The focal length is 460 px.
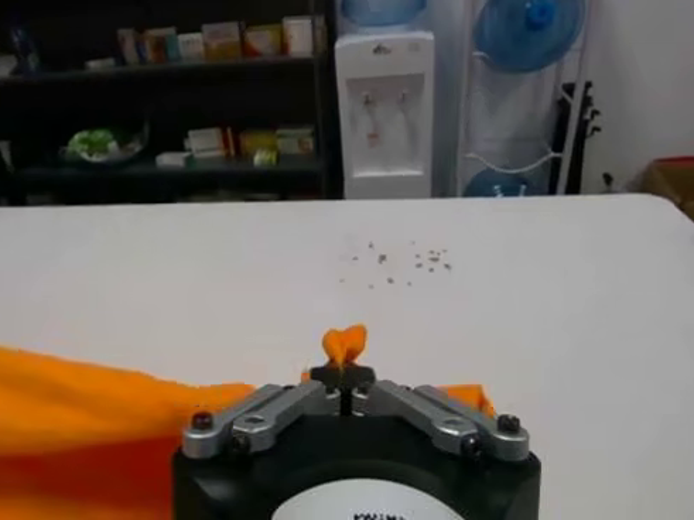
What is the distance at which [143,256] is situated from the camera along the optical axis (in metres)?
0.549

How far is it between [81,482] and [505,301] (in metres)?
0.358

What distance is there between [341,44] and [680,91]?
1225 millimetres

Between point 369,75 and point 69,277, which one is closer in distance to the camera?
point 69,277

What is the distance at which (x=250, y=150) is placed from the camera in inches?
73.73

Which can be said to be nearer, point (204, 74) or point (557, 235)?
point (557, 235)

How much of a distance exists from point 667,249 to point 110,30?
2.047 metres

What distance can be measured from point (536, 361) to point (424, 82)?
1.231m

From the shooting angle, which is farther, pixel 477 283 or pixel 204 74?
pixel 204 74

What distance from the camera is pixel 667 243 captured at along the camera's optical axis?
1.616 ft

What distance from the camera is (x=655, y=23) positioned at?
1.593 meters

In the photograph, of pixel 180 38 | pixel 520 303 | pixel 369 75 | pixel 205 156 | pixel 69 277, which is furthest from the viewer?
pixel 205 156

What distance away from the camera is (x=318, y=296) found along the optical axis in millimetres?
459

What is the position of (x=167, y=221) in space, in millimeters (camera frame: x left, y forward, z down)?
(249, 624, -54)

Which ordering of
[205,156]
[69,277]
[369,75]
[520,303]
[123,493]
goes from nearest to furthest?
[123,493], [520,303], [69,277], [369,75], [205,156]

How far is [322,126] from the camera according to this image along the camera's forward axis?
1671 mm

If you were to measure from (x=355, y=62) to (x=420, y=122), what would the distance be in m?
0.278

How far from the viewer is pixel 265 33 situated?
1.658 m

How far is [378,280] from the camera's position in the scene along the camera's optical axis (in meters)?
0.473

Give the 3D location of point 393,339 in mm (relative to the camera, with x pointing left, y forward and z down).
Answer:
(-39, 398, 68)

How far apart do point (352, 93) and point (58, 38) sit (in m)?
1.334

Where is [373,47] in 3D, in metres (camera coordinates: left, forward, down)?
(-0.077, 1.379, -0.631)

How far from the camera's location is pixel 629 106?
5.705ft
